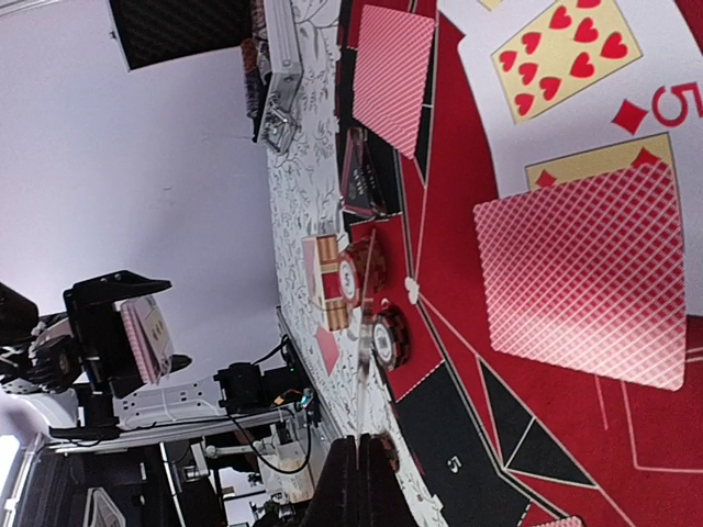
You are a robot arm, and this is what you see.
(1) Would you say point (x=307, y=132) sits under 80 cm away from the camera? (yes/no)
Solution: Yes
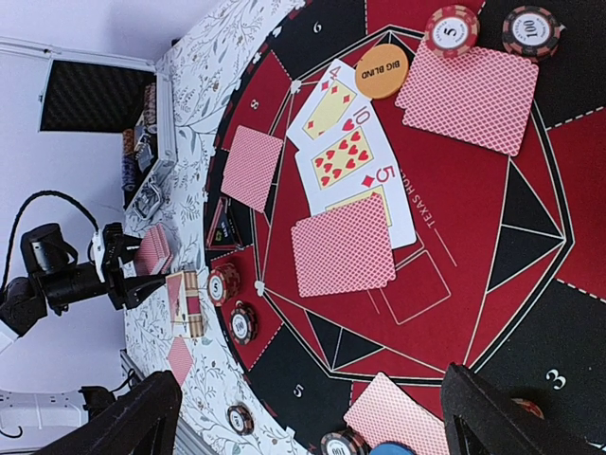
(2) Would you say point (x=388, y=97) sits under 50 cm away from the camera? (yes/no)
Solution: Yes
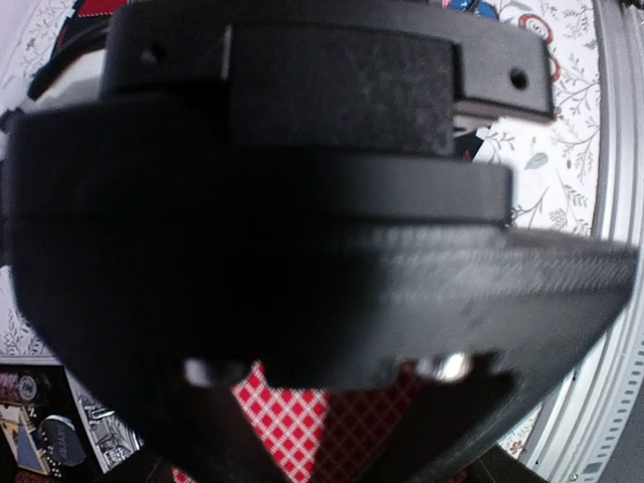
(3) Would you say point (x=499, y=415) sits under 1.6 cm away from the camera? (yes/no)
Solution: No
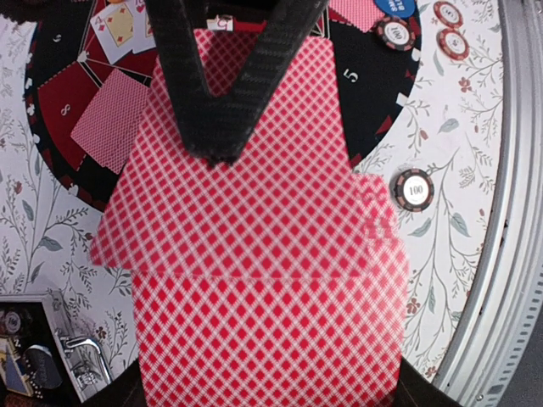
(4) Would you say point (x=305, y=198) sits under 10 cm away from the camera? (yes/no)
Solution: Yes
